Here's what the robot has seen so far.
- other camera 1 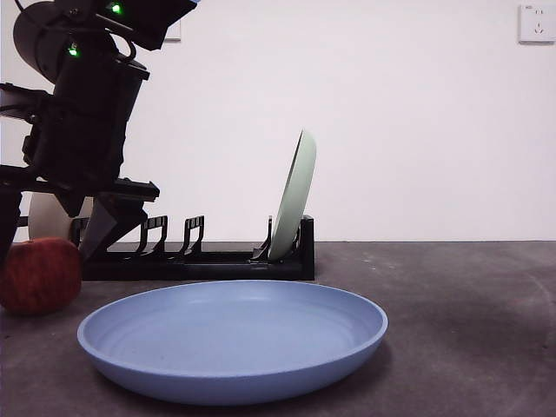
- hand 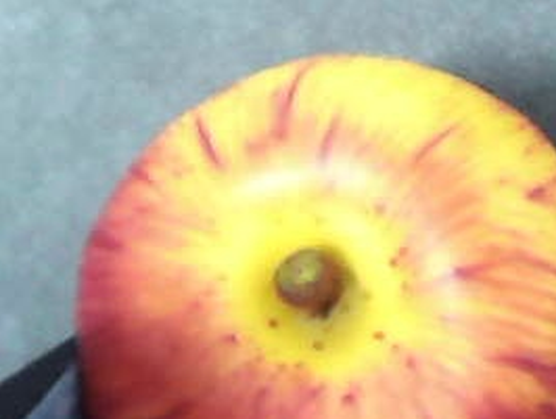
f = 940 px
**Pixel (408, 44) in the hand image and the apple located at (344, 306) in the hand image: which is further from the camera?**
pixel (408, 44) in the hand image

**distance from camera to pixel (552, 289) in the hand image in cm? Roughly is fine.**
10 centimeters

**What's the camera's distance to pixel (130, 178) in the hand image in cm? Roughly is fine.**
12 centimeters

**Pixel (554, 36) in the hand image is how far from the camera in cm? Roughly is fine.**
17 centimeters

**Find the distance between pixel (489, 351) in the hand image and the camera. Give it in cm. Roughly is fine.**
10 centimeters

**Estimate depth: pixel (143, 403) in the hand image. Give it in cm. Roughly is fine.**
11 centimeters

